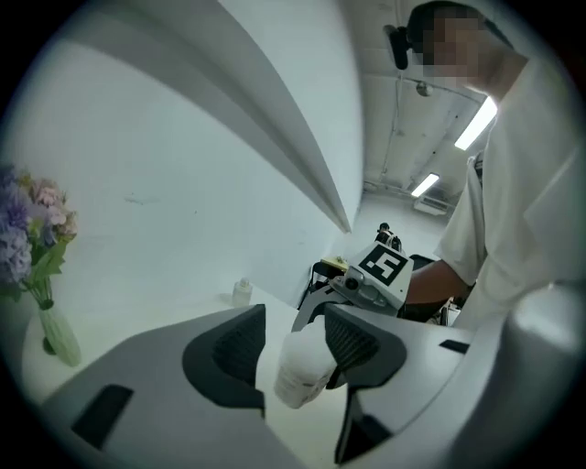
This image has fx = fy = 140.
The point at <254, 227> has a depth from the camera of 60.8 cm.
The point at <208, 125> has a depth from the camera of 29.3 cm.
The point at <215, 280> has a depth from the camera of 48.2 cm.
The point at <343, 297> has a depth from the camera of 17.7 cm.
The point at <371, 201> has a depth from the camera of 383.5 cm.
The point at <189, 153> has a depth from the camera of 28.3 cm.
